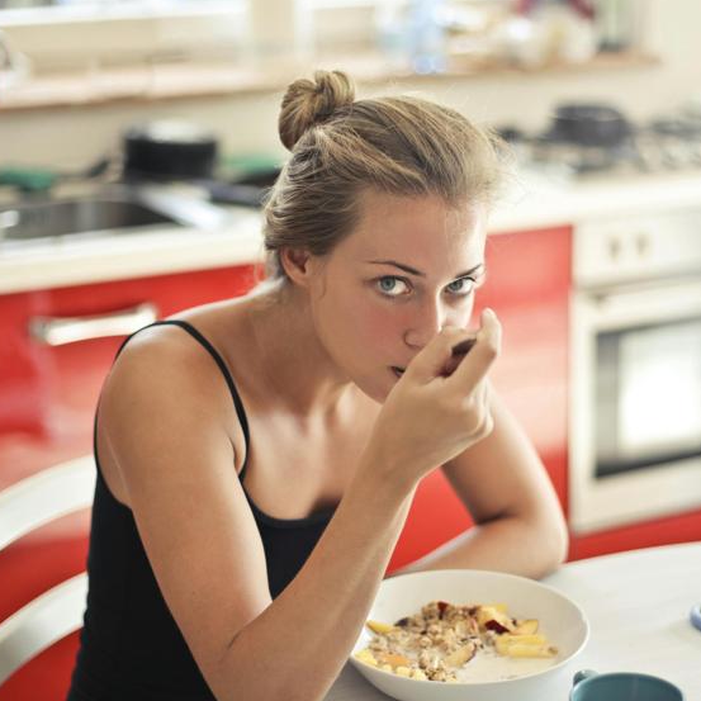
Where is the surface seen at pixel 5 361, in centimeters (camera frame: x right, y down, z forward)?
(-54, 2, 192)

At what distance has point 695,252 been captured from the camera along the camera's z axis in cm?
242

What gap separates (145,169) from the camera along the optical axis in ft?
7.89

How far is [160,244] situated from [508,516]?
2.84 ft

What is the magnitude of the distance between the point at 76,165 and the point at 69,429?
28.6 inches

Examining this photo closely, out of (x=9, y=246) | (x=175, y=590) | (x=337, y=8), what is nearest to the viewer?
(x=175, y=590)

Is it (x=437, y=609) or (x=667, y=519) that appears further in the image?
(x=667, y=519)

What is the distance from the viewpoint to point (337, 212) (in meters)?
1.17

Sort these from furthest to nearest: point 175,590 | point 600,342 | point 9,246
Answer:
point 600,342 → point 9,246 → point 175,590

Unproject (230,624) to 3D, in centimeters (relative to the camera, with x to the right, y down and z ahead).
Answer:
(-10, 23, 105)

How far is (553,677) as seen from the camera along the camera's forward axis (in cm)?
101

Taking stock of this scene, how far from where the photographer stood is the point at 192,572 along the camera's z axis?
1.07 m

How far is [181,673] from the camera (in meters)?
1.28

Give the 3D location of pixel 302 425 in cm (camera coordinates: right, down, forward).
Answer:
(-5, 8, 134)

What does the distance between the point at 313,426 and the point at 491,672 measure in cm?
40

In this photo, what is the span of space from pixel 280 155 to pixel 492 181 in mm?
1451

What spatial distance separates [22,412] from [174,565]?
0.94 m

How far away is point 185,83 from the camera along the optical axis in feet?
8.52

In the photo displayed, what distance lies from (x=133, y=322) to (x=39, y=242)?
0.68 ft

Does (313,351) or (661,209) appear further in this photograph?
(661,209)

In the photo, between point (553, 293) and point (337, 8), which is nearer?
point (553, 293)

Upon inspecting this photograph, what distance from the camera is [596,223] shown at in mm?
2303

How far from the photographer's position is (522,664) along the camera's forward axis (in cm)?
106
